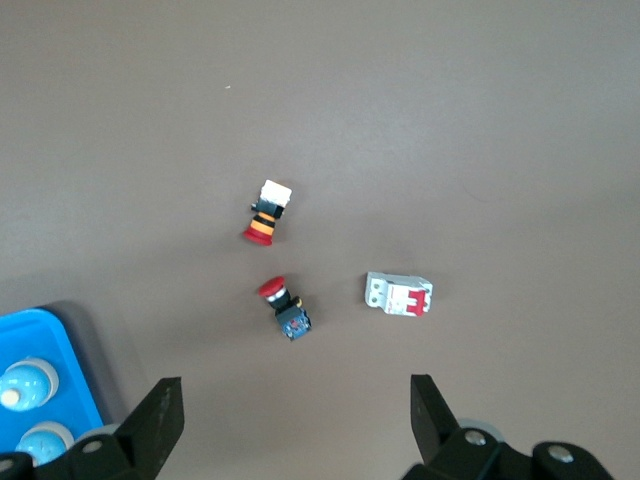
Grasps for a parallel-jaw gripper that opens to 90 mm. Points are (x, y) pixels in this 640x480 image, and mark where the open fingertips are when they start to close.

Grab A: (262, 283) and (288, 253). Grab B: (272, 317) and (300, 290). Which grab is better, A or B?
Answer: B

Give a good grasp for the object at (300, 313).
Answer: [[268, 315], [307, 294]]

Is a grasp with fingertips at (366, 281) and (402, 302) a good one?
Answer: No

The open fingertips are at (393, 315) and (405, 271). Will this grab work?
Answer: Yes

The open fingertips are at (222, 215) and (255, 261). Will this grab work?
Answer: No

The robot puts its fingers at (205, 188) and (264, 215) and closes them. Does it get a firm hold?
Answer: No

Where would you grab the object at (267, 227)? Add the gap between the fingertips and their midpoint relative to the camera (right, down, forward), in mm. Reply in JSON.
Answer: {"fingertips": [[246, 203], [288, 219]], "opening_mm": 57, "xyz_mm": [-69, -38, 489]}

